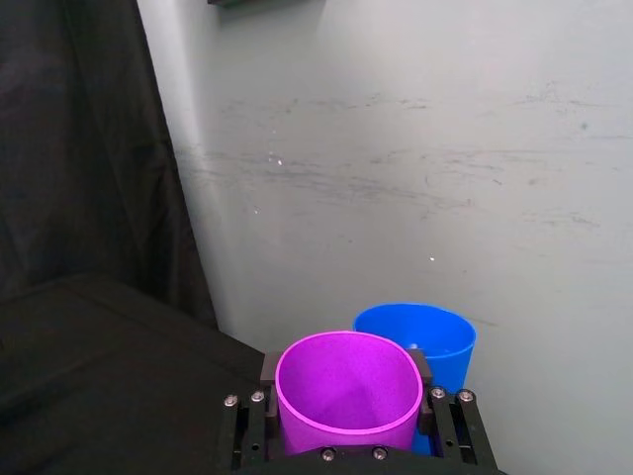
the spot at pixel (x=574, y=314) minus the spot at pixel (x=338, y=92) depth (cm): -11.8
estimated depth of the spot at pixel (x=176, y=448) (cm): 35.8
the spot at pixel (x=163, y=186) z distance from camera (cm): 83.5
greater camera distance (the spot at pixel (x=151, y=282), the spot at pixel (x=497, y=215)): spot at pixel (x=151, y=282)
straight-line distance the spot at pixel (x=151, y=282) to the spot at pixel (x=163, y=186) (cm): 21.2
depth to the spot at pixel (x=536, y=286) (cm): 54.7
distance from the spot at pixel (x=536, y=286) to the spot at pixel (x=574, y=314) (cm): 5.8
